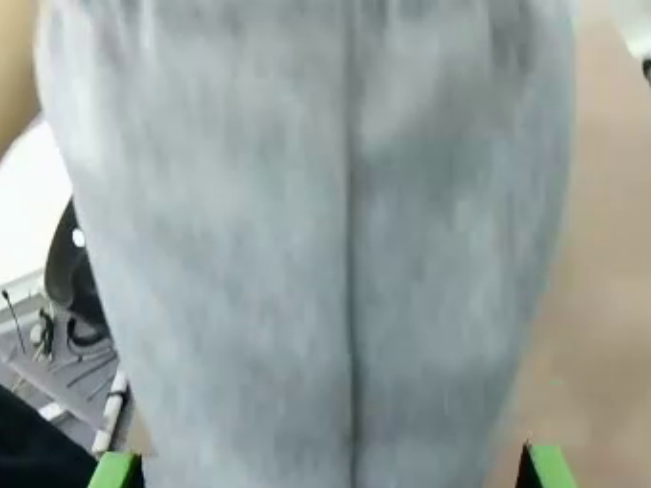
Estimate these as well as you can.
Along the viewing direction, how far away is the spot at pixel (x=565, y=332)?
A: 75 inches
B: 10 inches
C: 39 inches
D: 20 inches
D
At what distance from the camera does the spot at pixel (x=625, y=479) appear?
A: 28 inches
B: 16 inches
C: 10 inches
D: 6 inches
B
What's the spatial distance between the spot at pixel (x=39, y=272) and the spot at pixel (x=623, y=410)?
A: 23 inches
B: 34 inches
B
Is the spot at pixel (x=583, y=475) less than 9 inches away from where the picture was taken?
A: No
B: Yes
A
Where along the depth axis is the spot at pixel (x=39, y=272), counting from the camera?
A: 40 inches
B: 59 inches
A
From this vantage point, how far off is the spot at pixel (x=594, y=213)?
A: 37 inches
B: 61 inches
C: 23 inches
C
